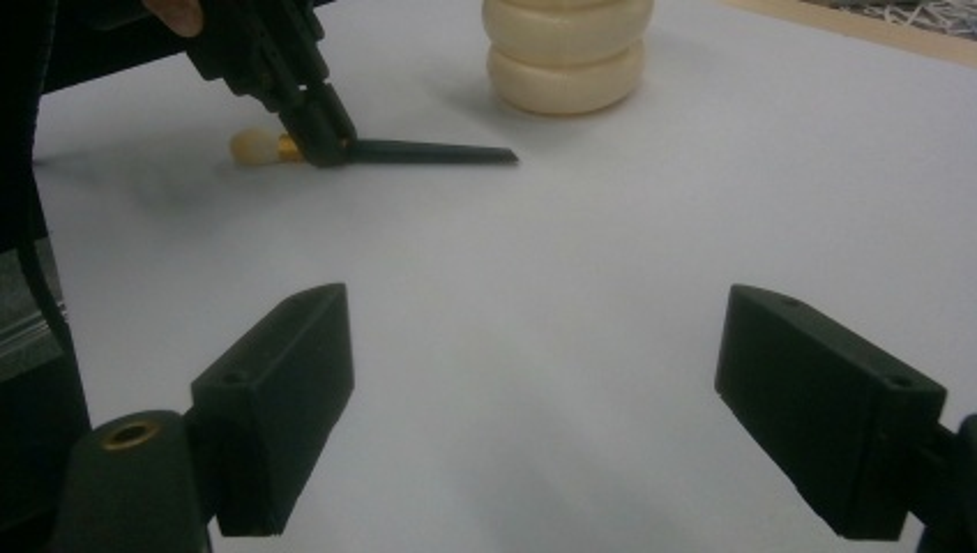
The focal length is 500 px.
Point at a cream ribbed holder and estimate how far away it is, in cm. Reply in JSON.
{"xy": [567, 44], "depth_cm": 27.7}
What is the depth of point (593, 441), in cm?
17.6
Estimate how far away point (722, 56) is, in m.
0.352
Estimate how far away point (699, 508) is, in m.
0.158
